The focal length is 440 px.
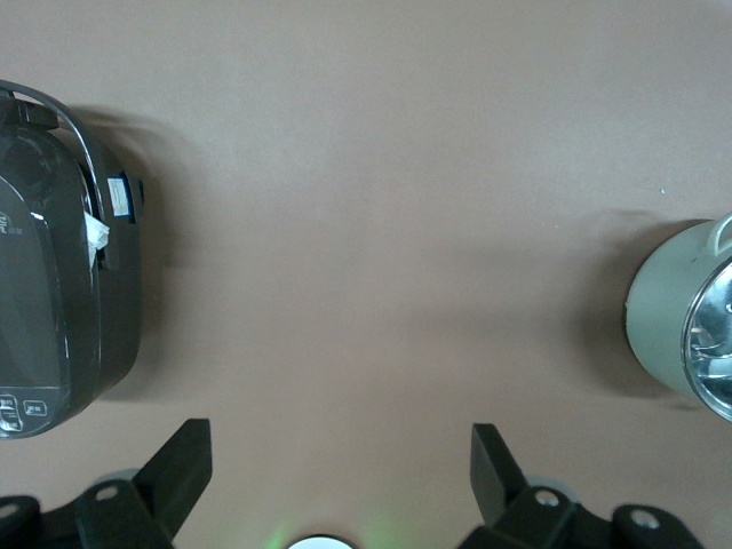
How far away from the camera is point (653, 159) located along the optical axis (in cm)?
59.8

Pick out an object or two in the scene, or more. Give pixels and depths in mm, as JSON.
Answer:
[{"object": "cooker", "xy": [58, 263], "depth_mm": 443}]

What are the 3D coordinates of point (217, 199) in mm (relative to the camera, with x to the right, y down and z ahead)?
(-209, -110, 611)

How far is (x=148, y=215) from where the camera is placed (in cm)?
61.5

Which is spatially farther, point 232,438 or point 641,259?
point 232,438

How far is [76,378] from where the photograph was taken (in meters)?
0.482

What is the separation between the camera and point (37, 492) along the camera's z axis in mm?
701

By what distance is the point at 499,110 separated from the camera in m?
0.587

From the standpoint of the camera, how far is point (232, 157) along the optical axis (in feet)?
1.968

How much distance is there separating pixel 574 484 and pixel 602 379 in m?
0.180

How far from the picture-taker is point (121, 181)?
53.2 centimetres

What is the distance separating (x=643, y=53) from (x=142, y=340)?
796mm

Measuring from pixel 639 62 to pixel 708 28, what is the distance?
0.297ft

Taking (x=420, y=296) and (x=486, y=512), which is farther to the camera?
(x=420, y=296)

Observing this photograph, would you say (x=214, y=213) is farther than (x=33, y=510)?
Yes

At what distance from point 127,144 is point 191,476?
588 millimetres

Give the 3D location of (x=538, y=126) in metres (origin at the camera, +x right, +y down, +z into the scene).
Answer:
(0.226, -0.205, 0.591)

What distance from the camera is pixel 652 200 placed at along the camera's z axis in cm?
60.9
